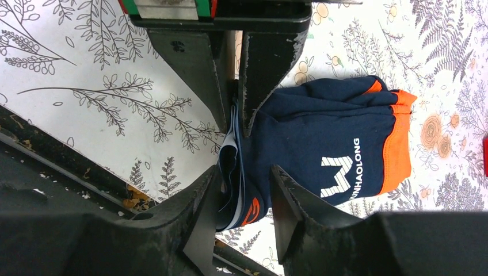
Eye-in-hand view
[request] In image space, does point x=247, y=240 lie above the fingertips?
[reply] no
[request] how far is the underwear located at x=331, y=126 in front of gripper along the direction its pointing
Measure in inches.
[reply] ~1.9 inches
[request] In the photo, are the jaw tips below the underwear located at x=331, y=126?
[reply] yes
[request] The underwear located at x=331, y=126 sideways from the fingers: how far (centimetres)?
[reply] 6.5 centimetres to the right
